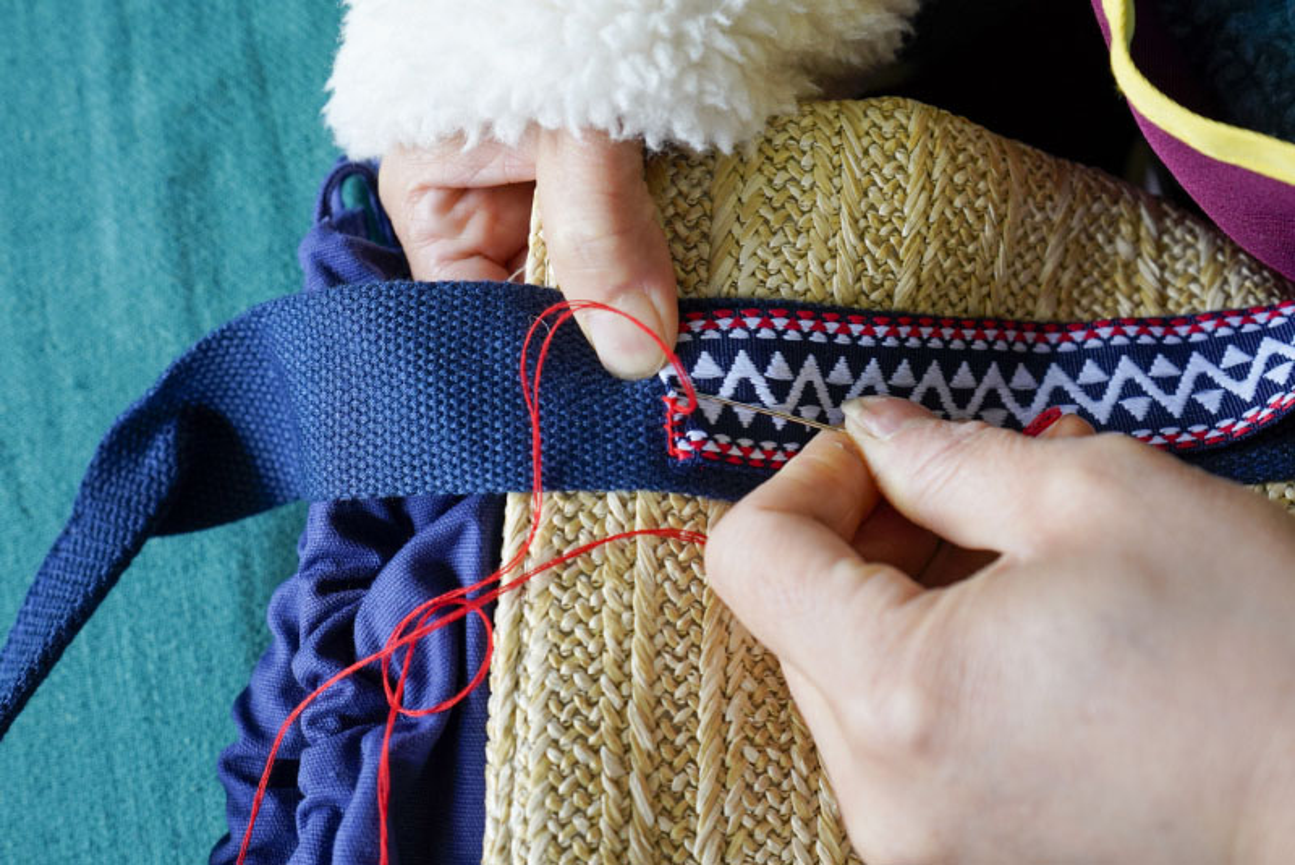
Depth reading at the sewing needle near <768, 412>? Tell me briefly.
The range from the camera to the sewing needle near <768, 412> is 22.0 cm.
